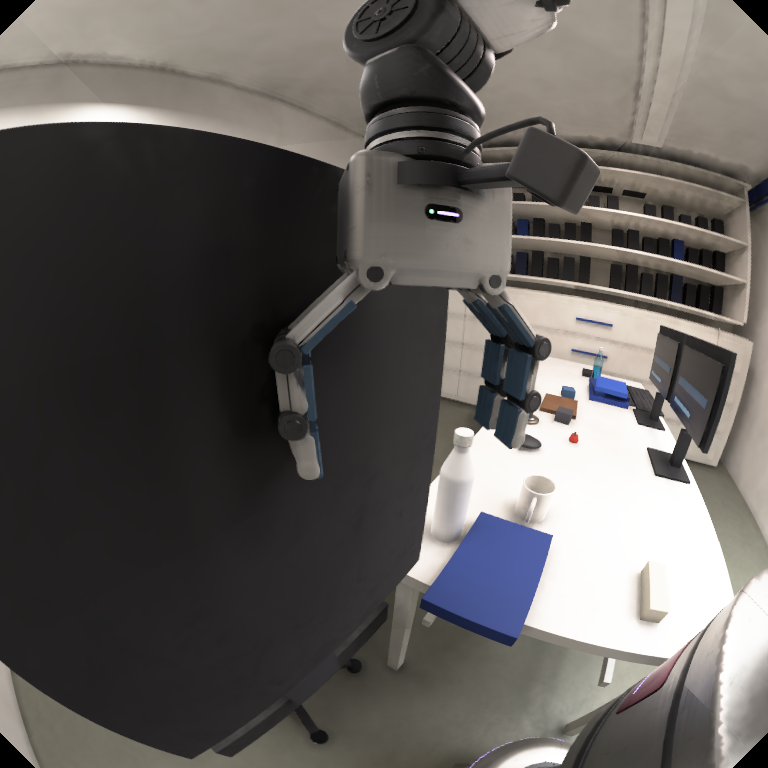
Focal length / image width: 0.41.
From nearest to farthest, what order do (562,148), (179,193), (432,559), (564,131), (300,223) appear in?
1. (562,148)
2. (179,193)
3. (300,223)
4. (432,559)
5. (564,131)

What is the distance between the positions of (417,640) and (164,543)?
4.187ft

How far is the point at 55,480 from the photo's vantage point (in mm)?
74

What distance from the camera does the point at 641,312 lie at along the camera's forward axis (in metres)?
2.052

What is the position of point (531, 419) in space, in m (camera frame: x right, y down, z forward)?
(0.606, 0.146, 1.181)

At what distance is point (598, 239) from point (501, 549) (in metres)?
3.692

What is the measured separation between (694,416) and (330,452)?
1138 mm

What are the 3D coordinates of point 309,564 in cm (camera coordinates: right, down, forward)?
(-6.4, 15.5, 23.2)

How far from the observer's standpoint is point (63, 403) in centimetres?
7.8

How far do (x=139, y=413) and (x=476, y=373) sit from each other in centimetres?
324.6

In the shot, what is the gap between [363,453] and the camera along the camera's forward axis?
0.265 metres

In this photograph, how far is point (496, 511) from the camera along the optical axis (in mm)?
699

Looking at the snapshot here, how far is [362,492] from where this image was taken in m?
0.278

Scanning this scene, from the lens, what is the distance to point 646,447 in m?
0.946

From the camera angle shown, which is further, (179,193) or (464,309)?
(464,309)

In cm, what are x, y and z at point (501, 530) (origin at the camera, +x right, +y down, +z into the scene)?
(25.3, 31.6, 59.1)

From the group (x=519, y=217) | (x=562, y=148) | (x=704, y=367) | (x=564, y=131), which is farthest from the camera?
(x=519, y=217)

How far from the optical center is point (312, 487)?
0.716ft

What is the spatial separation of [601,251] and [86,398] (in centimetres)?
348.5

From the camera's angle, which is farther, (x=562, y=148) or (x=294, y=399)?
(x=294, y=399)

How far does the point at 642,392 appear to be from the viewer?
155.7cm

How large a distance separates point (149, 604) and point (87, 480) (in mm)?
89
